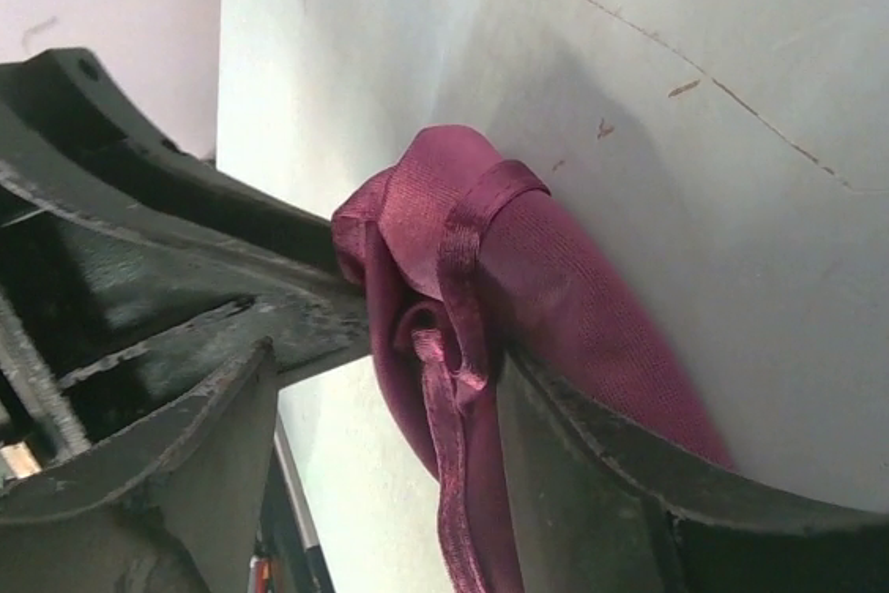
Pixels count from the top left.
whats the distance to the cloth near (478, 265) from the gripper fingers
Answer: 1.4 inches
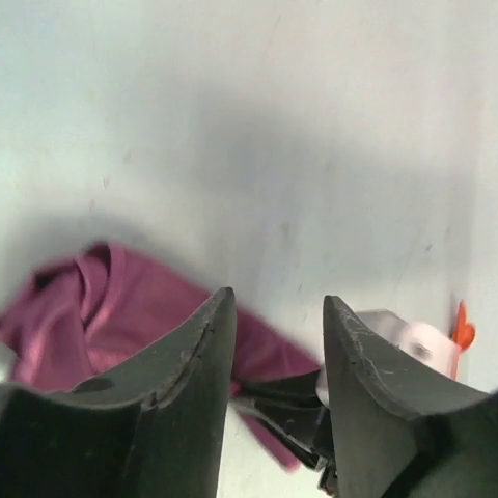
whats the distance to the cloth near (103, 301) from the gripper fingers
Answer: 5.5 inches
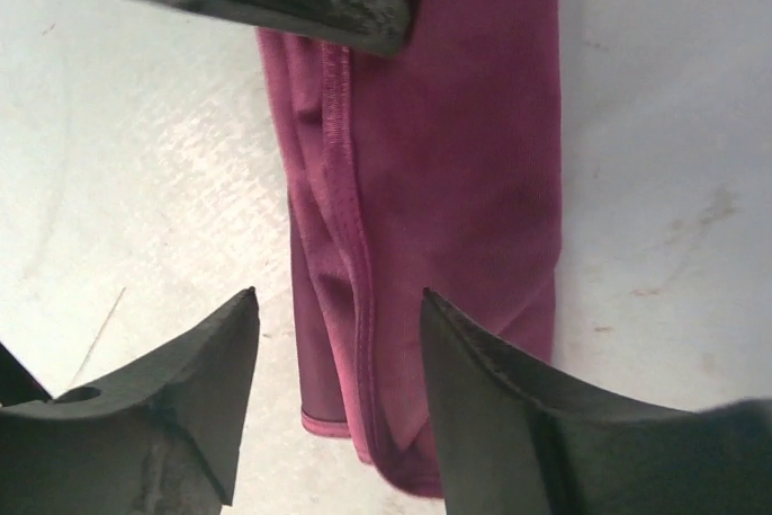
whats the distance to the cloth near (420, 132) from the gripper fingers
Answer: 2.2 inches
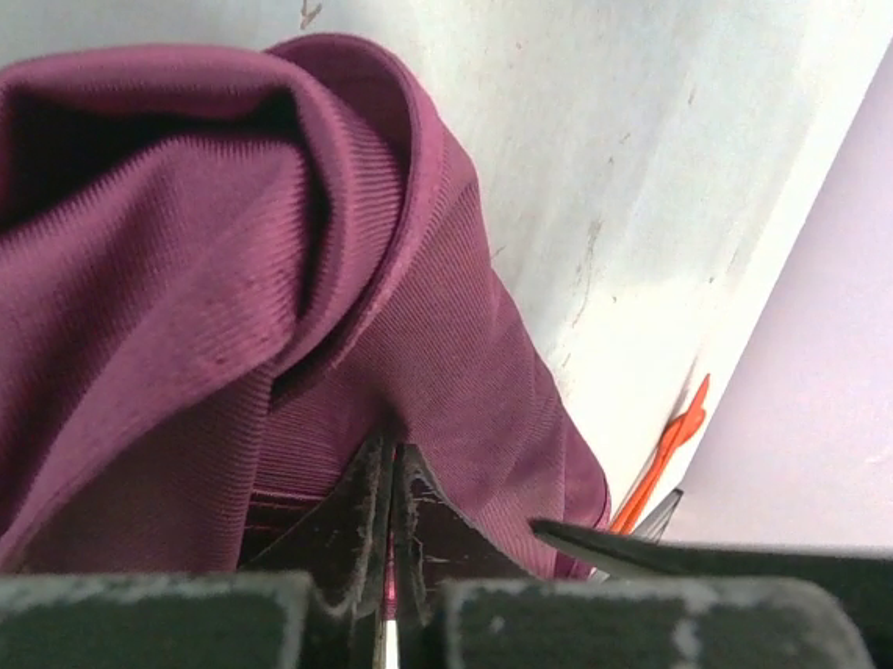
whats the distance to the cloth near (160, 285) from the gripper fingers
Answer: 3.1 inches
